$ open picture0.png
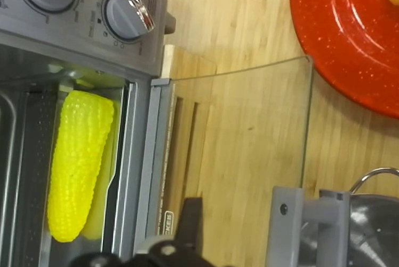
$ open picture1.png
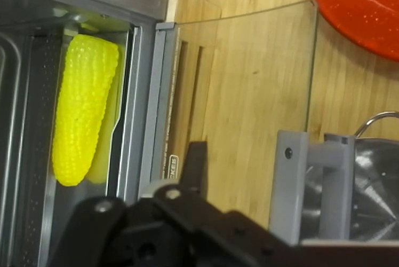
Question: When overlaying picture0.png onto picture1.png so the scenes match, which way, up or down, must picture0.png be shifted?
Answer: up

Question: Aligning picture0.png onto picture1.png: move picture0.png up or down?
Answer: up

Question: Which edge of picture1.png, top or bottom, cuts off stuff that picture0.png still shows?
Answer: top

